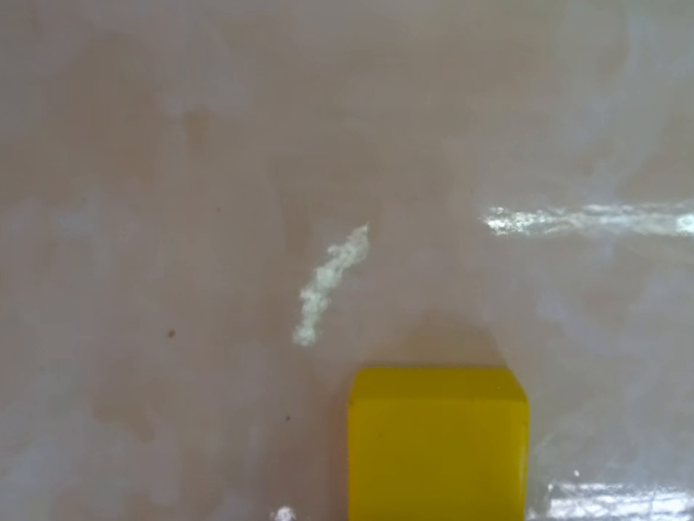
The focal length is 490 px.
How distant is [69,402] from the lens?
4.13 inches

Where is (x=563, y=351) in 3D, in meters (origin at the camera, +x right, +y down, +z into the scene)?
(0.042, 0.016, 0.088)

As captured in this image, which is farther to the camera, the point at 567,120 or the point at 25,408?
the point at 25,408

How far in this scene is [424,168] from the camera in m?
0.09

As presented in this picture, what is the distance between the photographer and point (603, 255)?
8.4cm

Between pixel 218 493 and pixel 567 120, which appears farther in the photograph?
pixel 218 493

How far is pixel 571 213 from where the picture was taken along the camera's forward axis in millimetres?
84

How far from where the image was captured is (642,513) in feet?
0.29

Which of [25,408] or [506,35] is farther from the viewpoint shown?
[25,408]

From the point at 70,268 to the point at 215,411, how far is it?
0.119 feet

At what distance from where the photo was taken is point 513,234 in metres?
0.09

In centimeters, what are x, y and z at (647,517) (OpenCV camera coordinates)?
(6.2, 5.0, 8.9)

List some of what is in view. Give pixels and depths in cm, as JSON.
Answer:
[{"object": "table", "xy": [46, 149], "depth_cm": 9.9}, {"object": "yellow block", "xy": [437, 489], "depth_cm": 7.7}]

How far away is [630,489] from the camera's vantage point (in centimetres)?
8.9

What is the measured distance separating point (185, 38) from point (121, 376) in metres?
0.06

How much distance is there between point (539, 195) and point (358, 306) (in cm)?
3.9

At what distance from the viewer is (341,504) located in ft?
0.32

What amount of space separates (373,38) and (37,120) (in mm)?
61
